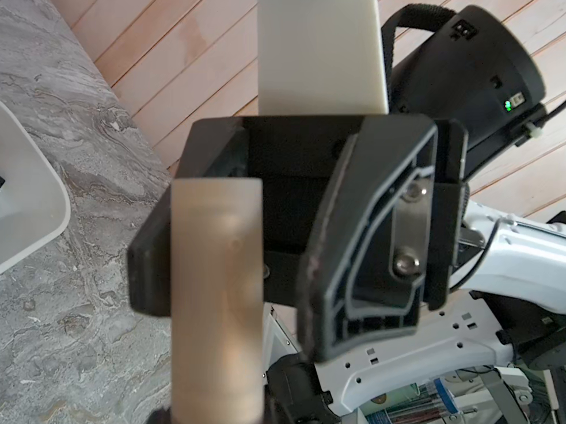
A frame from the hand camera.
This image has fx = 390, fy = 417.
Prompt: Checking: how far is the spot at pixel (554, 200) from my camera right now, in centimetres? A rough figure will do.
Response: 72 centimetres

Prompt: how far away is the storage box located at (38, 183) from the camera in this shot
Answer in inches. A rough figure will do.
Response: 14 inches

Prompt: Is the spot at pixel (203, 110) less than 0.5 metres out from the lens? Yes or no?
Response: No

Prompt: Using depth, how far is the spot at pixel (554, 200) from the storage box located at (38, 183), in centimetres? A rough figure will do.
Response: 77 centimetres

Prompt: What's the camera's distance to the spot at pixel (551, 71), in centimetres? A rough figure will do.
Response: 66 centimetres

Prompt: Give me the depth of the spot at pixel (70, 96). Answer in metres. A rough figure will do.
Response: 0.54 metres

